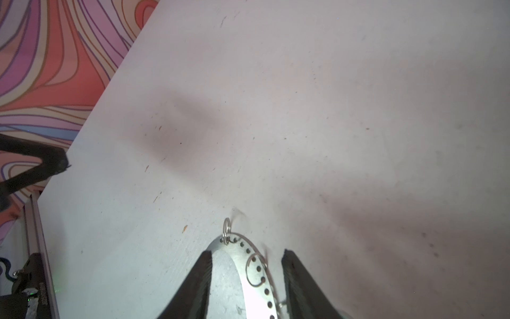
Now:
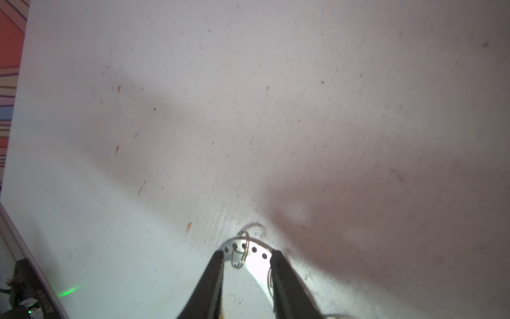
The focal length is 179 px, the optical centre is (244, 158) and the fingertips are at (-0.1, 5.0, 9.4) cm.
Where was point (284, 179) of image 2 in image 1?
[256, 196]
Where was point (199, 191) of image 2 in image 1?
[198, 201]
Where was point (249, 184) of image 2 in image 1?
[233, 198]
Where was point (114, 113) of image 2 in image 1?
[152, 143]
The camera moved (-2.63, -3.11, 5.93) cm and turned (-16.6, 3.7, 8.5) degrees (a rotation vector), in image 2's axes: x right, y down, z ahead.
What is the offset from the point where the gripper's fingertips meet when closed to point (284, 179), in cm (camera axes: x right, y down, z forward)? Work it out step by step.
Same point in image 1: (256, 196)
Lens distortion: small
Corrected for the turn = (256, 196) rotated by (16.6, -3.7, -8.5) degrees = (246, 142)
Disparity in x = 246 - 284 = -38 px
Pixels from centre = 246 - 244 = 2 px
Depth = (focal length · move right - pixels from centre · move ahead) / disparity = (179 · (-2.63) - 2 · 5.93) / (-38) = (-470.77 - 11.86) / (-38) = -482.63 / (-38) = 12.7 cm
Right of the camera = (x - centre x) · depth / focal length = (284 - 244) · 12.7 / 179 = 2.8 cm
Down from the camera = (y - centre y) · depth / focal length = (179 - 158) · 12.7 / 179 = 1.5 cm
Offset = (right, down, depth) - fingertips = (2.8, 1.5, 12.7) - (-0.1, 5.0, 9.4) = (2.9, -3.5, 3.3) cm
Between the fingers? no
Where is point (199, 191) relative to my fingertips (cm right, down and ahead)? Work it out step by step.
Same point in image 1: (198, 201)
Lens distortion: small
Corrected for the turn = (198, 201) rotated by (16.6, -3.7, -8.5) degrees = (190, 156)
Disparity in y = 156 - 191 = -35 px
Pixels from centre = 156 - 158 = -2 px
Depth = (focal length · move down - pixels from centre · move ahead) / disparity = (179 · (-3.11) - (-2) · 5.93) / (-35) = (-556.69 - (-11.86)) / (-35) = -544.83 / (-35) = 15.6 cm
Right of the camera ≈ -3.9 cm
Down from the camera ≈ 2.7 cm
Offset = (right, down, depth) - fingertips = (-3.9, 2.7, 15.6) - (-0.1, 5.0, 9.4) = (-3.8, -2.3, 6.2) cm
Between the fingers? no
